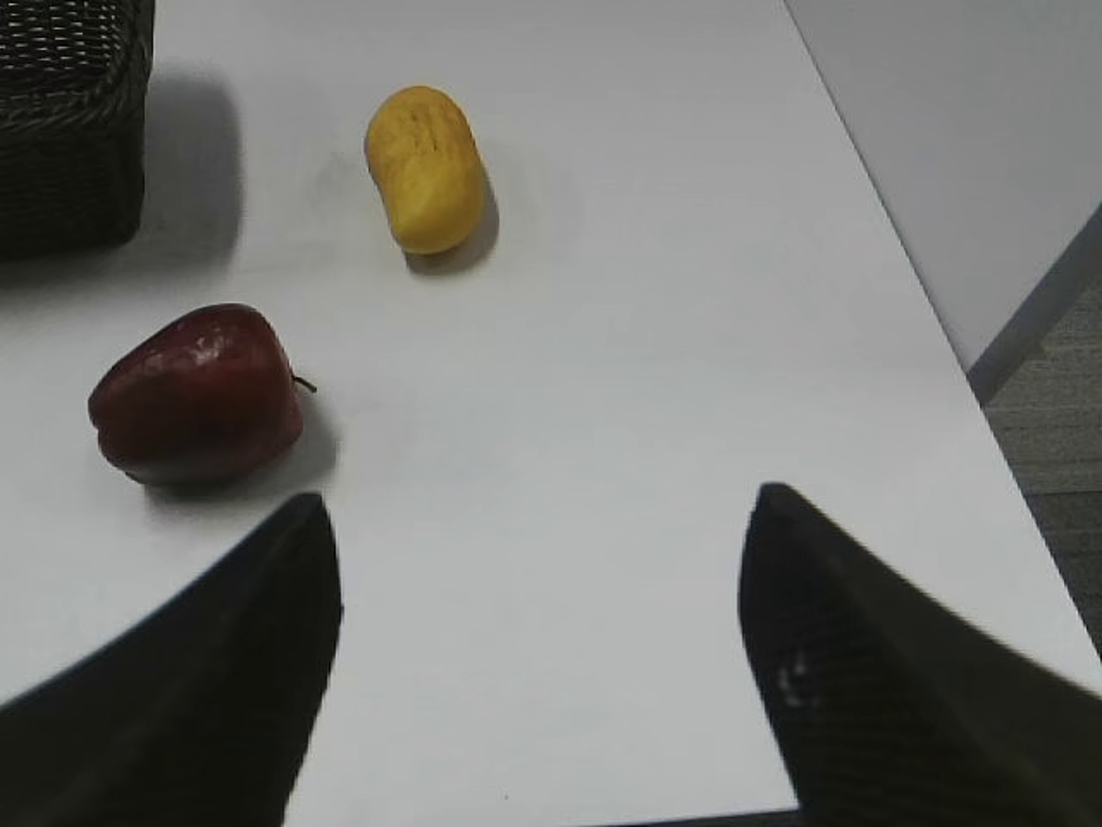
As far as I can tell, the red apple is 14 inches from the camera.
Seen from the camera, the mango lies at a depth of 18 inches.
The width of the mango is 2 inches.
